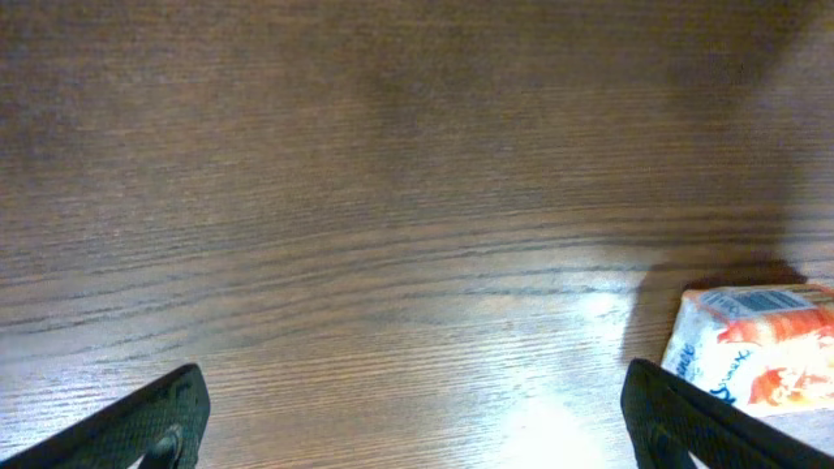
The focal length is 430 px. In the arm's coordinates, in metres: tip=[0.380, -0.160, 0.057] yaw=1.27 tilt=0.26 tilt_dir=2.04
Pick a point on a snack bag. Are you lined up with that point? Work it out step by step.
Snack bag: pixel (751, 343)
Where the gripper would land: (383, 279)
Error right in the picture ≈ 0.143 m
Error up in the picture ≈ -0.028 m
Picture right, in the arm's axes = (cos(yaw), sin(yaw)) = (cos(1.27), sin(1.27)) = (0.296, 0.955)
Picture up, in the arm's axes = (-sin(yaw), cos(yaw)) = (-0.955, 0.296)
Move = error right × picture right + error up × picture up = 0.143 × (0.296, 0.955) + (-0.028) × (-0.955, 0.296) = (0.069, 0.128) m
New position = tip + move = (0.380, -0.160) + (0.069, 0.128) = (0.449, -0.032) m
Distance to move = √(0.069² + 0.128²) = 0.145 m
Lined up (within 0.02 m)? 0.145 ≥ 0.02, so no
